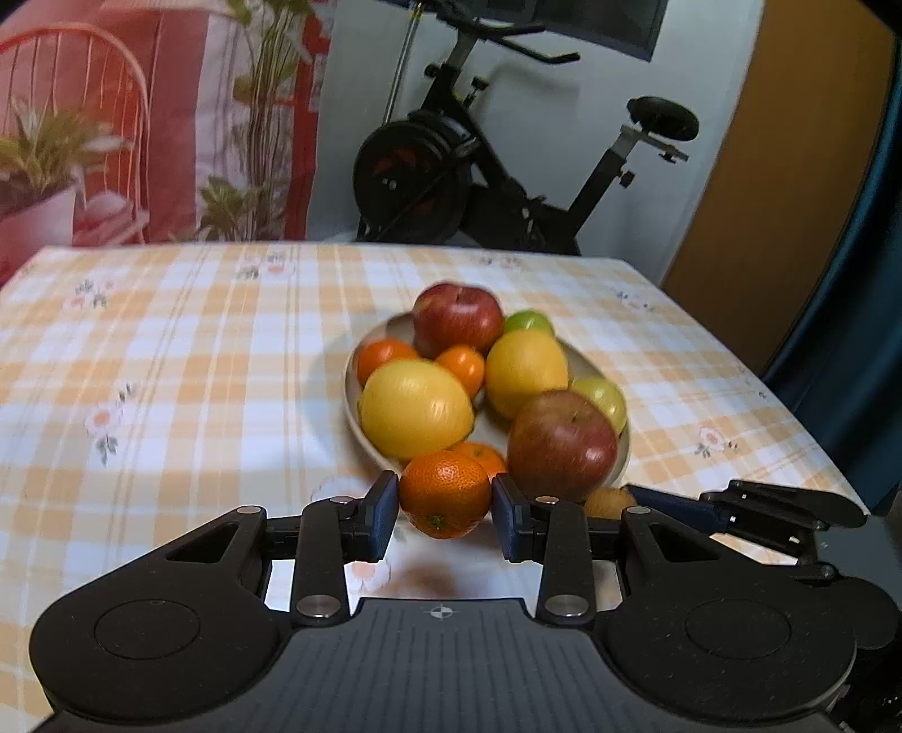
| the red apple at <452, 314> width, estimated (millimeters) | 60 |
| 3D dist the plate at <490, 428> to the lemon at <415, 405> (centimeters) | 8 |
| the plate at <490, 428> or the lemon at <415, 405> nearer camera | lemon |
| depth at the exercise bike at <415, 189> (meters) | 1.28 |
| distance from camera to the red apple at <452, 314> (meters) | 0.27 |
